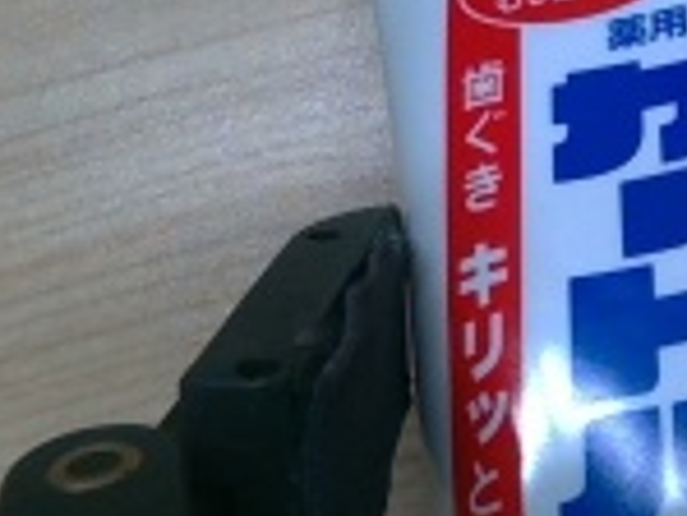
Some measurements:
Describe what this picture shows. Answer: A black gripper finger is beside a white package with a red stripe and Japanese lettering, over a light wood-grain surface.
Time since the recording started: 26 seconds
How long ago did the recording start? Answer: 26 seconds ago
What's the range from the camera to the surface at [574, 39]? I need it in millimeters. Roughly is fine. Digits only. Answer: 97
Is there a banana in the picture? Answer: No, there isn't.
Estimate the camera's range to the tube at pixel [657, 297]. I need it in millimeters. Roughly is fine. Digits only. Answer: 86
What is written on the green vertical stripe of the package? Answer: The vertical stripe is red, not green, and it has white Japanese text on it.
